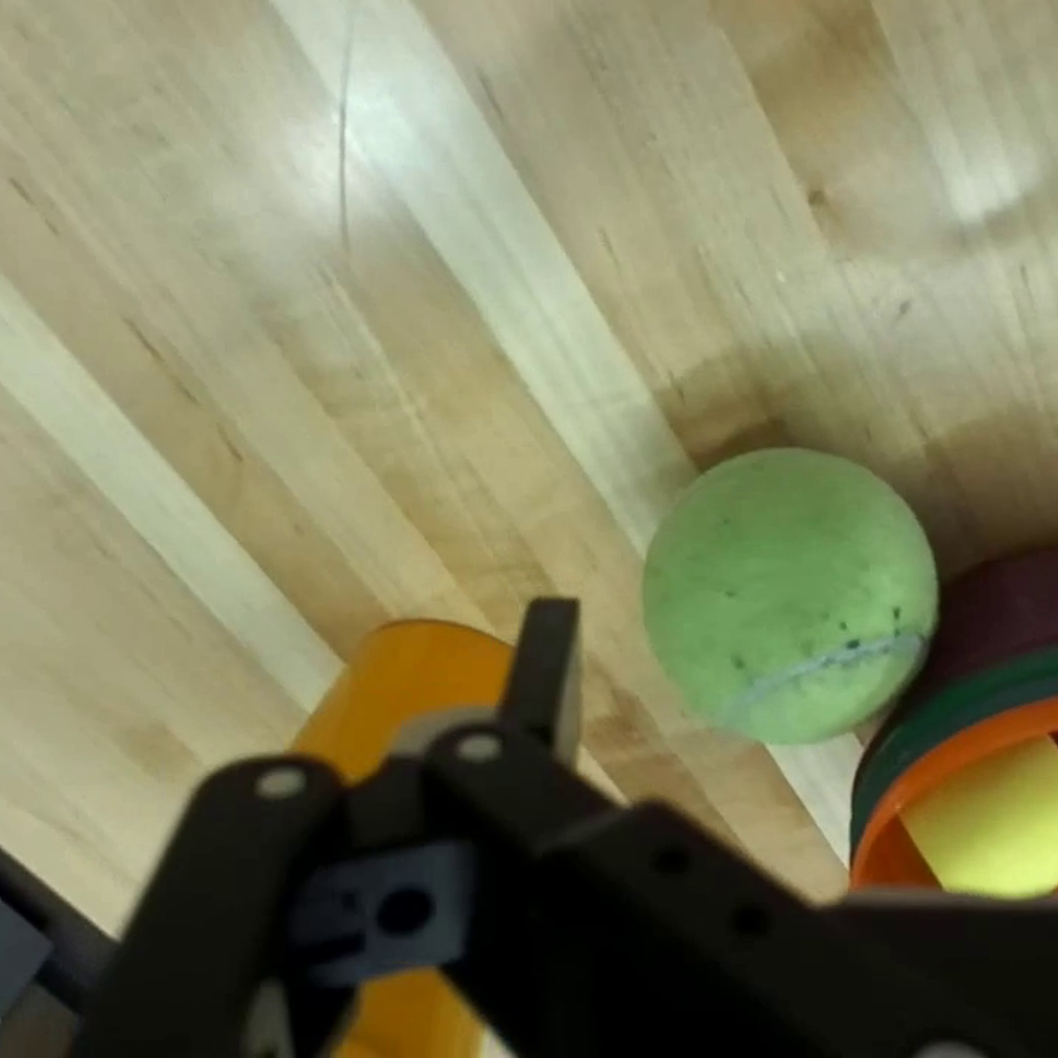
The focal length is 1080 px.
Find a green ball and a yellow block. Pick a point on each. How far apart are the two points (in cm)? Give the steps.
Green ball: pixel (791, 570), depth ≈ 21.5 cm
Yellow block: pixel (1013, 828), depth ≈ 22.9 cm
Offset across the image ≈ 7.4 cm
Depth offset = 22.9 − 21.5 = 1.4 cm
Total distance = √(offset across the image² + depth offset²) = √(7.4² + 1.4²) = 7.5 cm
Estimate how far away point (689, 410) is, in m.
0.252
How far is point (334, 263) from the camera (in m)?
0.244
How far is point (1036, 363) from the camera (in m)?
0.231
